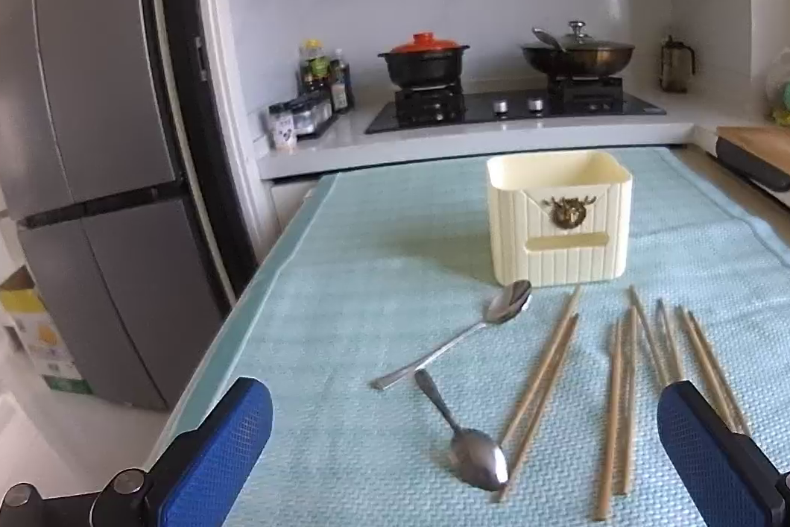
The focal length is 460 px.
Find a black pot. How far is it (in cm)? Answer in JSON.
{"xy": [438, 67], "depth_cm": 115.8}
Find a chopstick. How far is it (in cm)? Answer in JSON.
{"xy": [571, 326], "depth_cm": 47.4}
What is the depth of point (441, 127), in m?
1.067
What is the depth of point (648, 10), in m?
1.359
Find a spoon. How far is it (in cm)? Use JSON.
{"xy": [509, 302], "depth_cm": 50.6}
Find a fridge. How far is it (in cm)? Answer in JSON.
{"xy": [86, 150], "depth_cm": 90.8}
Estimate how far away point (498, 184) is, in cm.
59.9
